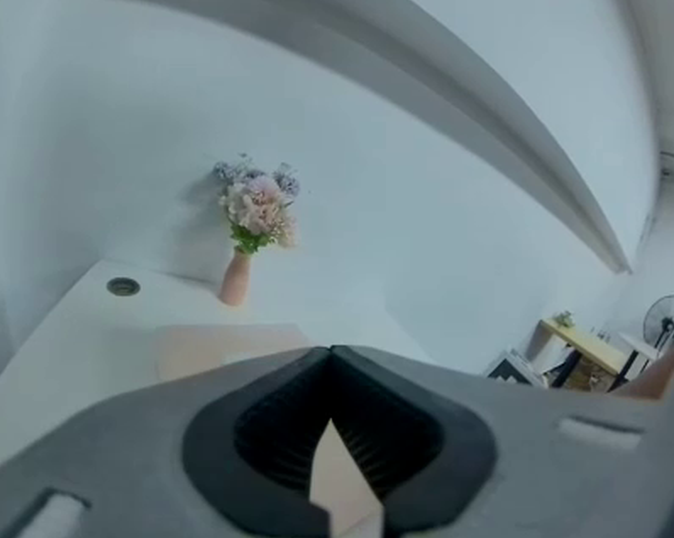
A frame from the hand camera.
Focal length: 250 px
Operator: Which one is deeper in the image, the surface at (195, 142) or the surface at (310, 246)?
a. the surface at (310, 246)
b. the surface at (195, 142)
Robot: a
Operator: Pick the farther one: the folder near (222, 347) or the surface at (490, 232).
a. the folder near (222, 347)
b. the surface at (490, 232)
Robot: b
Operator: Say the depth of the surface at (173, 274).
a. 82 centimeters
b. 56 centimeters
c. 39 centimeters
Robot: b
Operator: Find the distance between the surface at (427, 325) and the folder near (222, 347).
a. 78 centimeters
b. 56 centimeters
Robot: a
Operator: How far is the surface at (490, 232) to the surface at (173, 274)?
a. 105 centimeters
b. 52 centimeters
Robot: a
